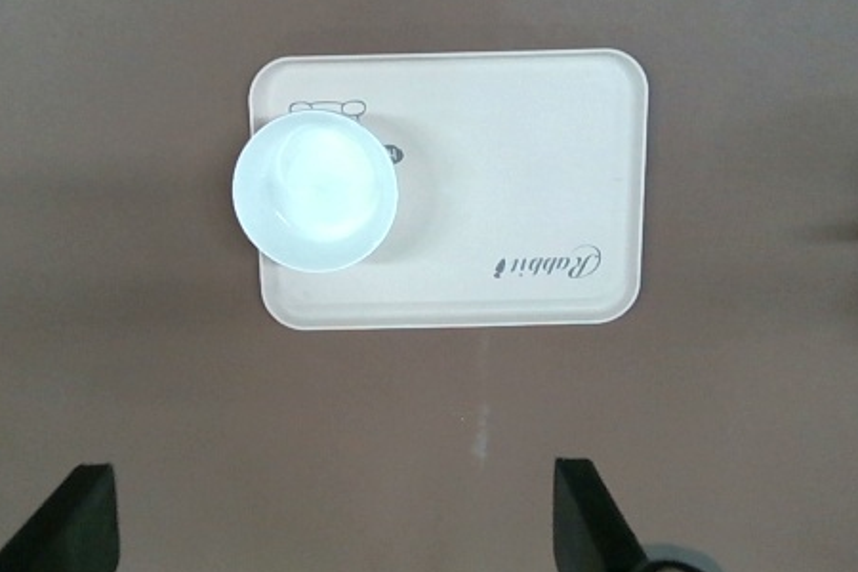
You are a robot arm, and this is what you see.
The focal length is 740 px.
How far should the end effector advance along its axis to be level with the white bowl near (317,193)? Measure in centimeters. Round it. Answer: 41 centimeters.
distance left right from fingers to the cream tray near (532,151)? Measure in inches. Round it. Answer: 5 inches to the right.
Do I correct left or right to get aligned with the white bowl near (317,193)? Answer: Left.
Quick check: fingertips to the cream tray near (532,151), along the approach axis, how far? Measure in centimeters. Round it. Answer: 42 centimeters.
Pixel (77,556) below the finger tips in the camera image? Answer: Yes.
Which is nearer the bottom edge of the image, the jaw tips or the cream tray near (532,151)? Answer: The jaw tips.
